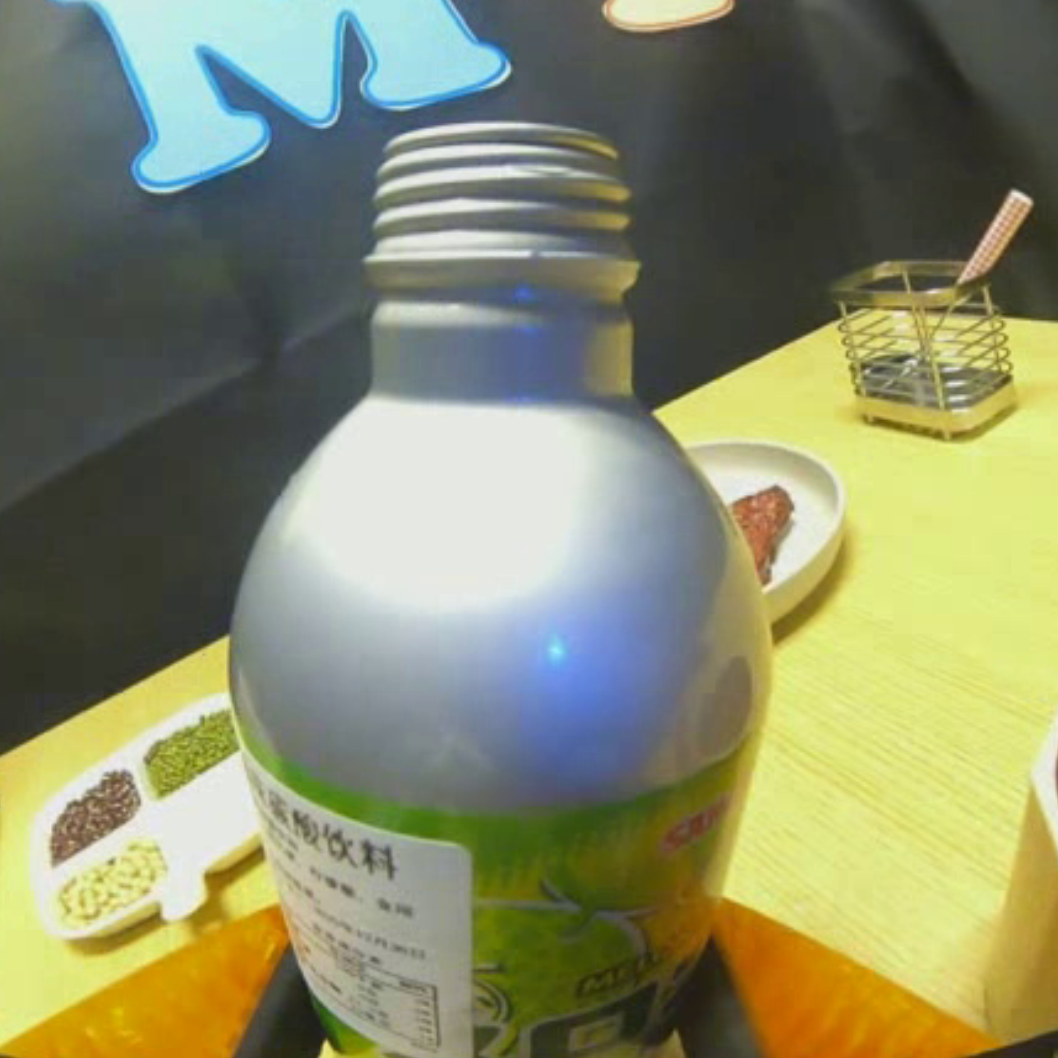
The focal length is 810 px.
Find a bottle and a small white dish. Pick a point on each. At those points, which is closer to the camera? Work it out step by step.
Bottle: at (506, 644), depth ≈ 7.1 cm
Small white dish: at (746, 464), depth ≈ 44.0 cm
Comparison: 7.1 < 44.0
Answer: bottle
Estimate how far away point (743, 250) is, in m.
0.730
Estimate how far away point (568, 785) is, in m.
0.073
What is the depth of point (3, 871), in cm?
33.4
